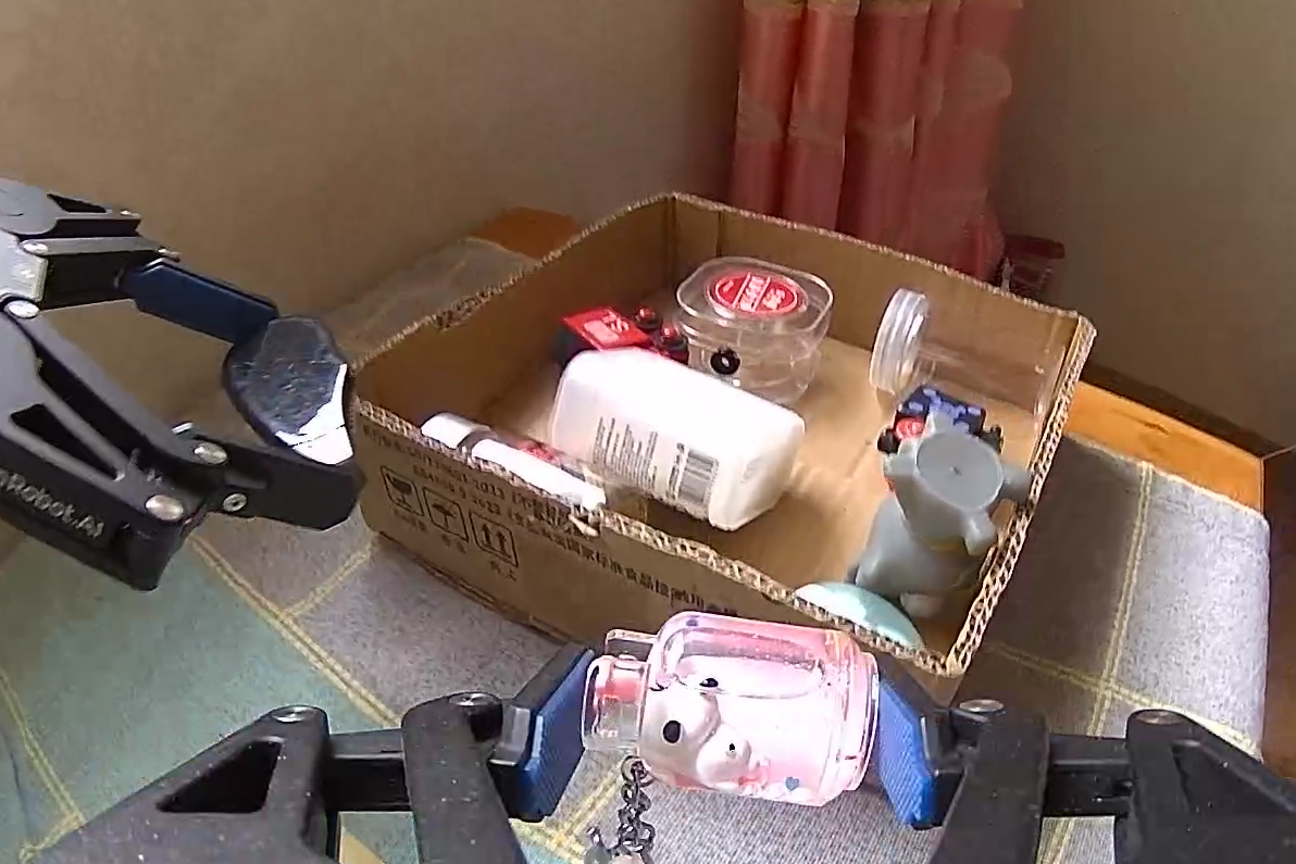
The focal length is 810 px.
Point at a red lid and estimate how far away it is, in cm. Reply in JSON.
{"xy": [757, 322], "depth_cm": 38.4}
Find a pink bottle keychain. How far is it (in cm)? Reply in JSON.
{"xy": [746, 713], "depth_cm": 12.0}
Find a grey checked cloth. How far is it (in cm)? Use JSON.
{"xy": [1116, 593], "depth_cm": 33.5}
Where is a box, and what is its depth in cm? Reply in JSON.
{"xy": [583, 550], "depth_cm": 25.6}
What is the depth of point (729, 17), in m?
0.732
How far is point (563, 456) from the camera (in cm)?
30.7
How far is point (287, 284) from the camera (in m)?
0.446
